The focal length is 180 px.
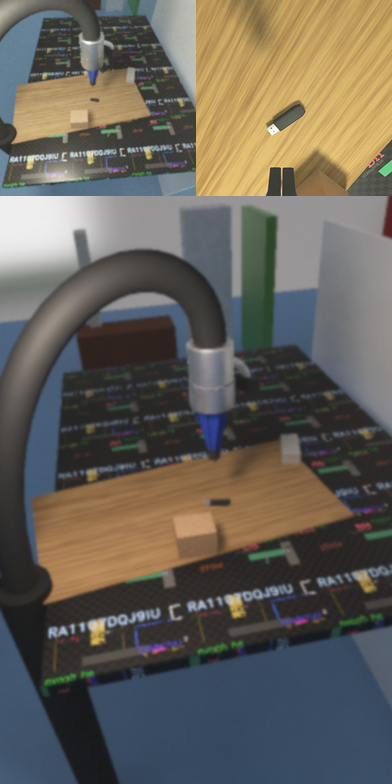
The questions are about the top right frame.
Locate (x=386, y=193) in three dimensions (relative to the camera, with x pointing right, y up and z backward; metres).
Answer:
(0.131, -0.137, -0.265)

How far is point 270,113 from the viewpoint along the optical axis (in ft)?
0.718

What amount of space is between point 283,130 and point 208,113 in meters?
0.098

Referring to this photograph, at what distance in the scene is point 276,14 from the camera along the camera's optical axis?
18.6 cm

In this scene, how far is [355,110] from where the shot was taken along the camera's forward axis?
0.223 meters

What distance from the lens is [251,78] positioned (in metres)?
0.205

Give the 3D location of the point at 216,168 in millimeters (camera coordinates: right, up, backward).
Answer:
(-108, -99, -239)

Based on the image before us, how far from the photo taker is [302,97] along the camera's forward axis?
0.215m

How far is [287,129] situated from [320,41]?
11.5 centimetres

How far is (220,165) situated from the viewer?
238mm

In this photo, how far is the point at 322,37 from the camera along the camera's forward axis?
196mm

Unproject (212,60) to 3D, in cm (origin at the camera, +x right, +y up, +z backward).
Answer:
(-9.5, 4.3, -19.6)

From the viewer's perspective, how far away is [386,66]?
20.9 cm

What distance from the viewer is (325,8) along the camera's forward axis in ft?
0.615

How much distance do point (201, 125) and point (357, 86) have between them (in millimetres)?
201
